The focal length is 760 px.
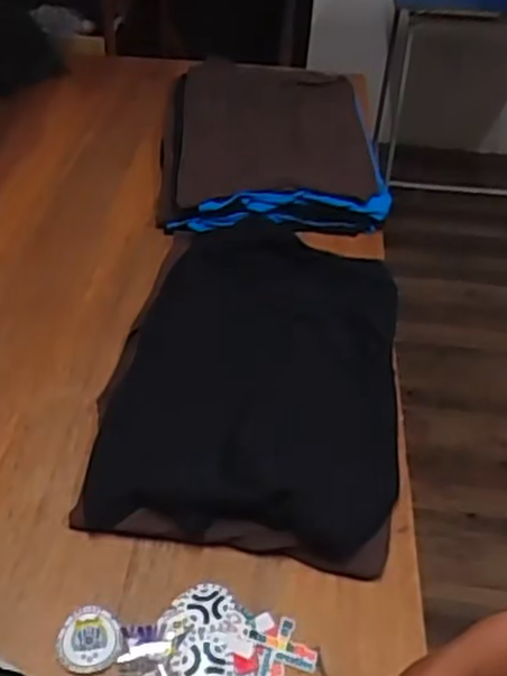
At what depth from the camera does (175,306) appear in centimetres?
107.6

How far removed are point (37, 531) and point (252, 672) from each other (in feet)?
0.879

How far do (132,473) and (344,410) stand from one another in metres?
0.289

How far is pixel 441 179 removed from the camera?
2651mm

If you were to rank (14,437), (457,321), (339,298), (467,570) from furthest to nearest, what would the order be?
(457,321), (467,570), (339,298), (14,437)

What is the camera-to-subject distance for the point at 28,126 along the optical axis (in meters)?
1.379

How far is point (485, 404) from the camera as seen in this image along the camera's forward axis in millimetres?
2087

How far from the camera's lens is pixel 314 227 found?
1.229 meters

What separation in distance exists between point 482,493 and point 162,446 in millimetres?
1199

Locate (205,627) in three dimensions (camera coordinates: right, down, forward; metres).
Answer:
(-0.047, 0.282, 0.747)

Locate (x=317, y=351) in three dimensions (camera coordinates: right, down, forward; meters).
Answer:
(0.088, 0.018, 1.052)

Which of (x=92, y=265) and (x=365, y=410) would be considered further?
(x=92, y=265)

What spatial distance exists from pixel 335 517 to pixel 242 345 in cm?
30.0

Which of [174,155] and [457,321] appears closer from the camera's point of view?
[174,155]

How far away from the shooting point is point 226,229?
118.9 cm

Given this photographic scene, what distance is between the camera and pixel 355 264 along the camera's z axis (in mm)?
1177

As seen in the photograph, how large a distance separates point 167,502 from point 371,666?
0.255 meters

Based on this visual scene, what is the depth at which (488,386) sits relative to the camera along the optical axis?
213.8 centimetres

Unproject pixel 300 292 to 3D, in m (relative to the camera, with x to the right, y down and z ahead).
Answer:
(0.068, -0.068, 1.128)

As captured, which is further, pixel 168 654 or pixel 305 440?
pixel 305 440

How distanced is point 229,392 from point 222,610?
0.978 feet

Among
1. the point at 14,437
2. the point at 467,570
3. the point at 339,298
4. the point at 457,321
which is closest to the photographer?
the point at 14,437

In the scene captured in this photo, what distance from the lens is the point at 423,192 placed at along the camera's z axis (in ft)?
8.405
